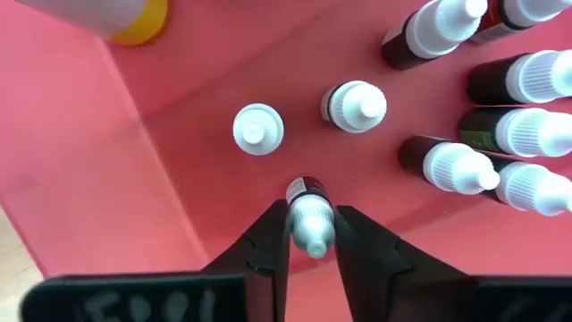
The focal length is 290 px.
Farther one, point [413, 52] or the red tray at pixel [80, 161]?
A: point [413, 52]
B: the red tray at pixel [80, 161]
B
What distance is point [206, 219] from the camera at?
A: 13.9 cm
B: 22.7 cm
A
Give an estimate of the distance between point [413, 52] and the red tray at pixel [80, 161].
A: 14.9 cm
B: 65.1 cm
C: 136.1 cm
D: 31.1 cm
A
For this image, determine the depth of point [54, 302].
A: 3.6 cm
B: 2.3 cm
A
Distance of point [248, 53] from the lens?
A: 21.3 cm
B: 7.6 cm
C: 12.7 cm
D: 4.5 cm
C
